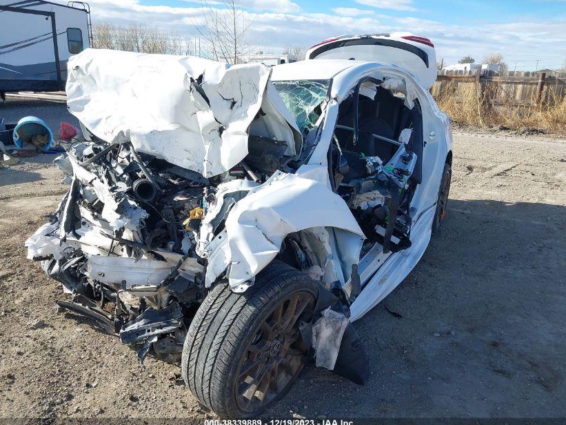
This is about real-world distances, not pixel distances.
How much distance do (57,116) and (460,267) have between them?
47.4 ft

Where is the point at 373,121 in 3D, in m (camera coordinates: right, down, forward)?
(1.01, -1.01, 4.96)

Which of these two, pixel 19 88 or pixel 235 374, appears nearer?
pixel 235 374

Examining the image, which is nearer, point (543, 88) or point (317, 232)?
point (317, 232)

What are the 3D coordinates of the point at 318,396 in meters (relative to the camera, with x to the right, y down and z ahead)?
(0.22, 1.14, 2.76)

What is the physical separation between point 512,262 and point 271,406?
3333 millimetres

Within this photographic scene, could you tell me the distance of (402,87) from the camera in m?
4.31

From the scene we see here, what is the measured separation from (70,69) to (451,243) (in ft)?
14.3

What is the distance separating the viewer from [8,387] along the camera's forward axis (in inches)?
109

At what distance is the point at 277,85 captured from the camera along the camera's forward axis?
3.99 metres

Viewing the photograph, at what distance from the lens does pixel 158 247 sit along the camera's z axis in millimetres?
2678

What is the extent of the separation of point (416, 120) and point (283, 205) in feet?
9.58

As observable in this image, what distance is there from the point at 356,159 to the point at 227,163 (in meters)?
1.71

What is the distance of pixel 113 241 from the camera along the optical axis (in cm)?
284

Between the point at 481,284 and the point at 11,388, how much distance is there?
3.91m

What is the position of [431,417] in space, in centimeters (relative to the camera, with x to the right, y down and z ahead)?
(88, 121, 263)

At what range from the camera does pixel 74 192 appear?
124 inches

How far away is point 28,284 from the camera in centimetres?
399

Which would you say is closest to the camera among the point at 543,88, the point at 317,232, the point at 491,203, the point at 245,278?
the point at 245,278

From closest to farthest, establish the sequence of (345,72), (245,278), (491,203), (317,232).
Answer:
(245,278) → (317,232) → (345,72) → (491,203)

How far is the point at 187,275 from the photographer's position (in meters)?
2.60

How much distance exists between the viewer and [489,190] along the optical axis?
7.27m
